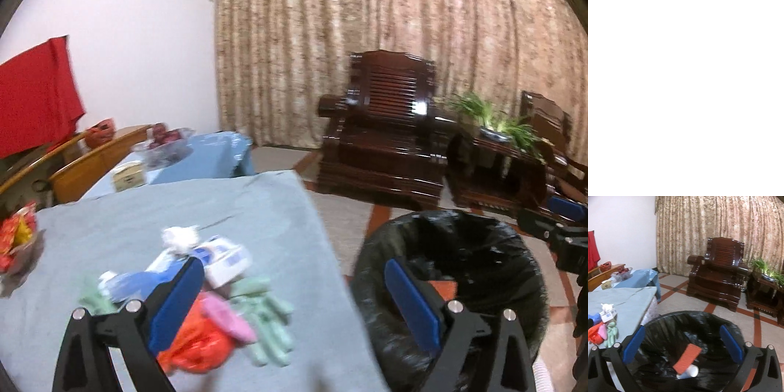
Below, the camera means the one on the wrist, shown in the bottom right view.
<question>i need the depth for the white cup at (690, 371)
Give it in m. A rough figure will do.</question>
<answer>0.24 m.</answer>
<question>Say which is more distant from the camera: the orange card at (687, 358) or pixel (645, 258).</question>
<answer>Pixel (645, 258), by depth.</answer>
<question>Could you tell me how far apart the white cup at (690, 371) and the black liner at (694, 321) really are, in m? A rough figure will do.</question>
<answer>0.20 m</answer>
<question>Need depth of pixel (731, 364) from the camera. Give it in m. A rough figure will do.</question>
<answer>Roughly 0.18 m from the viewpoint.</answer>
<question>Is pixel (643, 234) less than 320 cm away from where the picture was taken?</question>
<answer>Yes.</answer>
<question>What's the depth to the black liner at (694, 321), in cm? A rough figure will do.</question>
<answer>34 cm, roughly.</answer>
